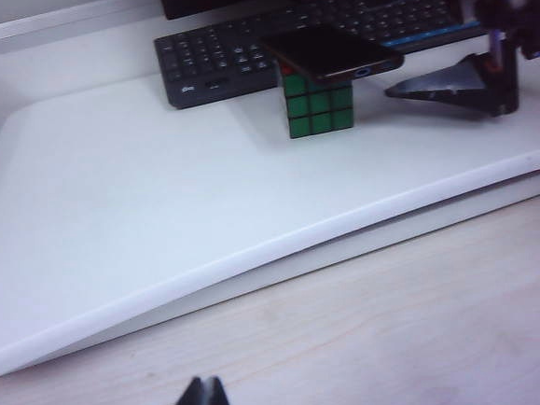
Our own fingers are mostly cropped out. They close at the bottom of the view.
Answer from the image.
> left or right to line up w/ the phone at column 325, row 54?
Right
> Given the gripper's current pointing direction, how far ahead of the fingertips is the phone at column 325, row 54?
12.1 in
